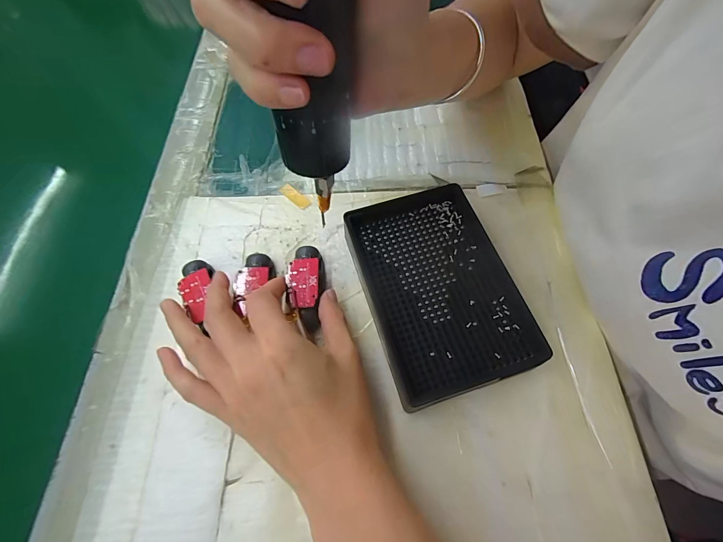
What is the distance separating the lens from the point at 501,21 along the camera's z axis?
9.96 inches

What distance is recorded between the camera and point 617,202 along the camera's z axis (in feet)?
0.634

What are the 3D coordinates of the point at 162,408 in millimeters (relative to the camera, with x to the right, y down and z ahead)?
(-123, 86, 216)

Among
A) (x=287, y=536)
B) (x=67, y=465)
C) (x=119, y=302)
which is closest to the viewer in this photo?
(x=287, y=536)

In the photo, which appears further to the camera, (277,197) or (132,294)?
(277,197)

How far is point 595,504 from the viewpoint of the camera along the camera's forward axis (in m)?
0.184

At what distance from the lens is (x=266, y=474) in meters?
0.195

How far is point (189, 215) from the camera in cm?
28.2

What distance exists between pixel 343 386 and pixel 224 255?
148 millimetres

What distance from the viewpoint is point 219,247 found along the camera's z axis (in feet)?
0.881

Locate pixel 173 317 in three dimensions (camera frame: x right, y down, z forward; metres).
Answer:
(-0.114, 0.028, 0.212)

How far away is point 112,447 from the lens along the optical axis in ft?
0.672

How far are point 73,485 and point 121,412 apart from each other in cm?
4.1

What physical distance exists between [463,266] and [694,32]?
0.159m

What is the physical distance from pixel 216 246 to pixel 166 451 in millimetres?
142

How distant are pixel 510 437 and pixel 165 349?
0.702ft

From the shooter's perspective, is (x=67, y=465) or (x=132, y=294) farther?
(x=132, y=294)

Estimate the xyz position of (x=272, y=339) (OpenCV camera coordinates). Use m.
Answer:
(-0.045, 0.035, 0.176)

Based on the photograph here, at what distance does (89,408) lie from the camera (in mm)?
218

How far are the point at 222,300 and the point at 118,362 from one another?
9.4cm

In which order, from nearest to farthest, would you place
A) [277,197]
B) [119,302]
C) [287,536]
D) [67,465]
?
1. [287,536]
2. [67,465]
3. [119,302]
4. [277,197]

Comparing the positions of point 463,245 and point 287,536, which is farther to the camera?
point 463,245

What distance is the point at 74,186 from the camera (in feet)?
4.016
